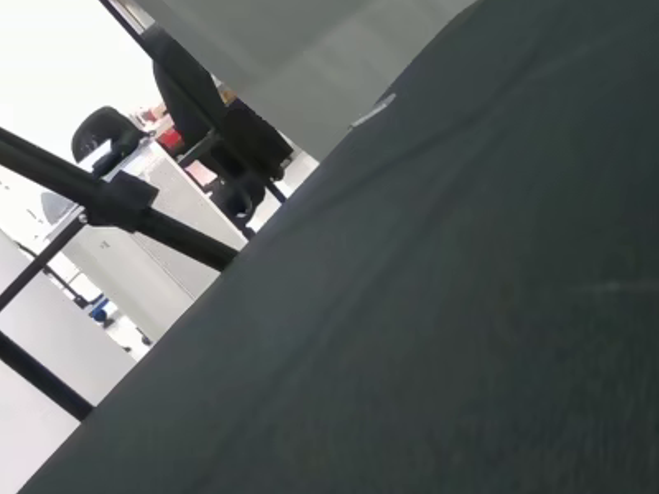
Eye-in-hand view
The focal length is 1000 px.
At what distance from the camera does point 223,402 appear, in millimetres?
It's 423 millimetres away.
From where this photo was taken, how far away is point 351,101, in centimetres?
About 228 centimetres from the camera.
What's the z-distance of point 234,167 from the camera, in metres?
Its depth is about 3.78 metres.
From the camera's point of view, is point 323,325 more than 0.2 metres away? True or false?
True.
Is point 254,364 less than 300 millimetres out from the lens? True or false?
False.
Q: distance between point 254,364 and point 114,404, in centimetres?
~17 centimetres
